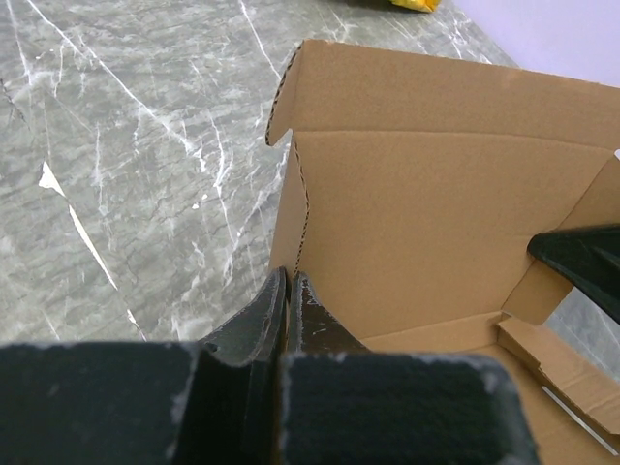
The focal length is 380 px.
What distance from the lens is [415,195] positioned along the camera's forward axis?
17.6cm

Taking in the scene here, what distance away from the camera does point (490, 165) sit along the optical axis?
7.19 inches

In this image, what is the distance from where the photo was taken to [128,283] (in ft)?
0.733

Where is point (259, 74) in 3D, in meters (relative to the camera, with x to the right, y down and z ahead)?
(-0.046, -0.150, 0.351)

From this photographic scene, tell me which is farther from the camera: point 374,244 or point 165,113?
point 165,113

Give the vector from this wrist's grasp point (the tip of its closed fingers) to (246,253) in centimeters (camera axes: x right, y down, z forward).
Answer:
(-3.6, -0.5, 10.9)

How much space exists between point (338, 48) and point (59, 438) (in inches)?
4.88

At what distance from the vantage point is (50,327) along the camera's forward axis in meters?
0.200

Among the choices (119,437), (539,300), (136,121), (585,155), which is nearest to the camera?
(119,437)

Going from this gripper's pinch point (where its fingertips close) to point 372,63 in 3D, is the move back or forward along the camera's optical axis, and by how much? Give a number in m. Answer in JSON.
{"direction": "back", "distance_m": 0.019}

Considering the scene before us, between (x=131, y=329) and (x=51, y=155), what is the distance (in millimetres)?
131

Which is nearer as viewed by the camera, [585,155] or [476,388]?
[476,388]

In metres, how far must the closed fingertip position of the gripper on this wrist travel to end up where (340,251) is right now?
0.038

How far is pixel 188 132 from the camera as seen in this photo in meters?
0.292

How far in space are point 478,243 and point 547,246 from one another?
0.052m

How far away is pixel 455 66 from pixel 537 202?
0.110 m

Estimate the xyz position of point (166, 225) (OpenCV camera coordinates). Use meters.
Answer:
(-0.094, -0.006, 0.249)

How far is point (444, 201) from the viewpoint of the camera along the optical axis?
0.186 metres

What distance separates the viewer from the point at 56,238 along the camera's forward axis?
0.222 meters

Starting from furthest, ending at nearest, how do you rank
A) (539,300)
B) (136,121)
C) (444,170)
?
(136,121) → (539,300) → (444,170)

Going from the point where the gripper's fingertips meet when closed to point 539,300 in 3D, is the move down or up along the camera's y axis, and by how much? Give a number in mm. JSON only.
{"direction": "down", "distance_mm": 26}

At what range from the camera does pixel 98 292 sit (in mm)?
216

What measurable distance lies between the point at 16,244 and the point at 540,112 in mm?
283

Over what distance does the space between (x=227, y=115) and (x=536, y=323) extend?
0.281 meters

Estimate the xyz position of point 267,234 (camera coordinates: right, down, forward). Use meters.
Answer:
(-0.029, 0.000, 0.271)

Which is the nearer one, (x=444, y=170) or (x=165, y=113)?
(x=444, y=170)

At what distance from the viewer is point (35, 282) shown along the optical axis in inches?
8.17
